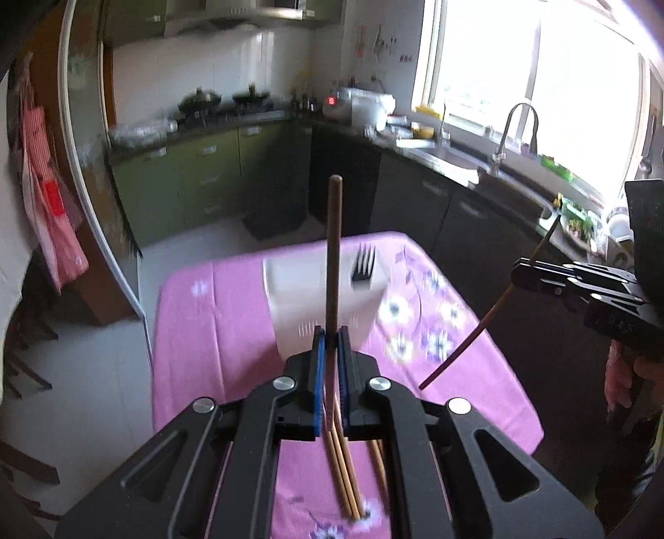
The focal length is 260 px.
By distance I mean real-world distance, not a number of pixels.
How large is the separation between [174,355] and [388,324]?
373 mm

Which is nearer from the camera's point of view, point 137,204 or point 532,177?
point 532,177

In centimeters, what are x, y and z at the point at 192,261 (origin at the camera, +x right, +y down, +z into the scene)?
(-92.6, -7.1, 155.0)

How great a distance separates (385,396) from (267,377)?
318 millimetres

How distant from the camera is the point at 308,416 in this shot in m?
0.071

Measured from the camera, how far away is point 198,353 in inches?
14.28

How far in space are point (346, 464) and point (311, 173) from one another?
1.675 metres

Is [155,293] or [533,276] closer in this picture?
[533,276]

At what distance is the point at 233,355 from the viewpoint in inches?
14.51

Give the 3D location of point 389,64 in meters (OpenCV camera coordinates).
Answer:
(0.419, -1.464, 1.317)

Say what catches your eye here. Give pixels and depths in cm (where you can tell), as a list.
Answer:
- purple flowered tablecloth (199,331): 39.1 cm
- black fork (364,265): 32.5 cm
- dark wooden chopstick (334,248)
- white utensil holder (302,299): 27.4 cm

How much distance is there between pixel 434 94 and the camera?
1.310 m

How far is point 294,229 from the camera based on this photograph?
73.23 inches

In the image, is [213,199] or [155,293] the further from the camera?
[213,199]

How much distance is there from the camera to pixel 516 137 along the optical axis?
99.3cm

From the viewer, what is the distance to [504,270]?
0.783 metres

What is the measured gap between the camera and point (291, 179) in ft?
6.214

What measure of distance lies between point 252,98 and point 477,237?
66.74 inches
